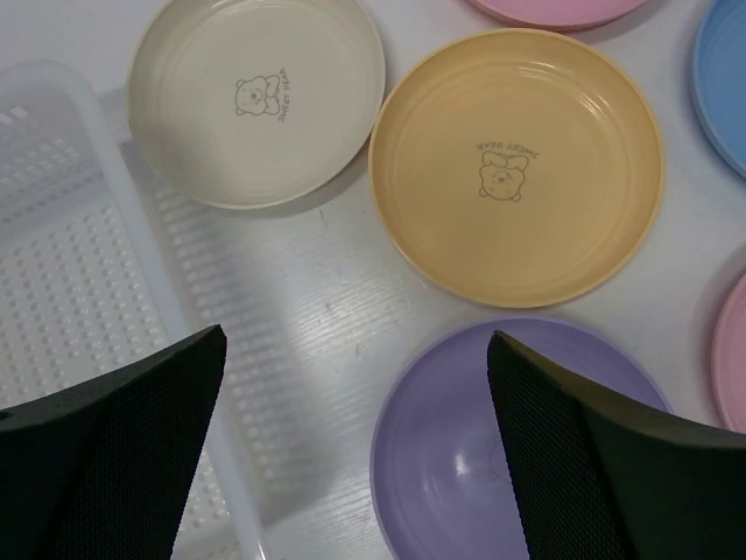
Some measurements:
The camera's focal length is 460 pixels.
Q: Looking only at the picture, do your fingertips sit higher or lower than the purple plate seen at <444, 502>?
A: higher
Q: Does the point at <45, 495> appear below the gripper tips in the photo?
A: yes
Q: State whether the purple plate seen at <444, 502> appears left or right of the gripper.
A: right
